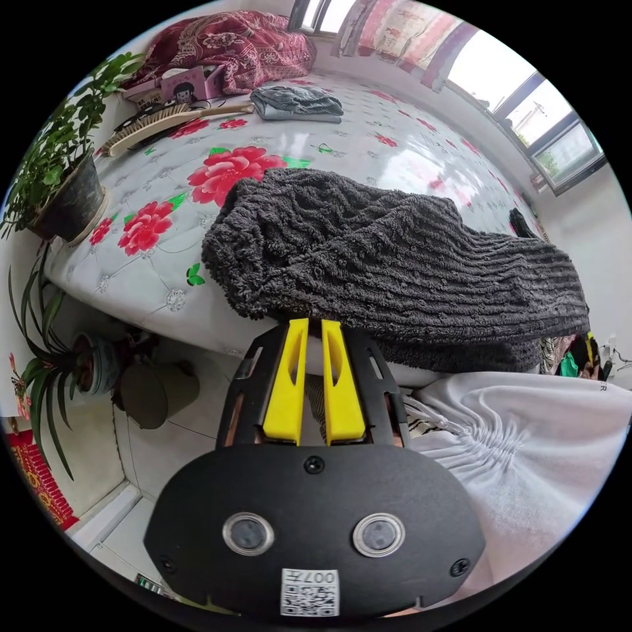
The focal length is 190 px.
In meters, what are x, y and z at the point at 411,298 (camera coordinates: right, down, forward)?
(0.138, -0.032, 0.250)

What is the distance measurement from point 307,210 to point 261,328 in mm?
164

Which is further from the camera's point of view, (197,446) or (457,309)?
(197,446)

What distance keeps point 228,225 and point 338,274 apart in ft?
0.448

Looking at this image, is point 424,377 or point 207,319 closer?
point 207,319

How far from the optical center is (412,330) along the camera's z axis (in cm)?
23.3

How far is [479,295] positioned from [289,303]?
1.119ft

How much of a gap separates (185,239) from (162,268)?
0.057 metres

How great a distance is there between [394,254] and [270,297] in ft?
0.670

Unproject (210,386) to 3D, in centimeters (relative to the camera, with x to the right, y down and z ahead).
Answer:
(-58.2, 35.9, 87.5)

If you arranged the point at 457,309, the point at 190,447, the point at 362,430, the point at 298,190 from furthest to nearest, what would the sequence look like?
the point at 190,447 > the point at 457,309 > the point at 298,190 > the point at 362,430

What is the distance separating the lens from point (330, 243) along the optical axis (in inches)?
8.44

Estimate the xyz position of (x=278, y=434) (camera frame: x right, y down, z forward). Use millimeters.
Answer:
(-14, 42, 60)

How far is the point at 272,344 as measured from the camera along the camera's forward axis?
0.321 ft

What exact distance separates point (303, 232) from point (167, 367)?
87.8 cm

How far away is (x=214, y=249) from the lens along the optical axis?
0.158m

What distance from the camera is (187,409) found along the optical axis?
831 millimetres

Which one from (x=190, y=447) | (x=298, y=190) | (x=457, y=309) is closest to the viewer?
(x=298, y=190)

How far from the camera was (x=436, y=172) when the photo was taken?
41.3 cm

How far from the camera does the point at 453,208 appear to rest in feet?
0.896

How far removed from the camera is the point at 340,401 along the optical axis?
0.072 metres

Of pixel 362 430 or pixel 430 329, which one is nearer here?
pixel 362 430

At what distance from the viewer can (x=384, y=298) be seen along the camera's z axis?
0.241m
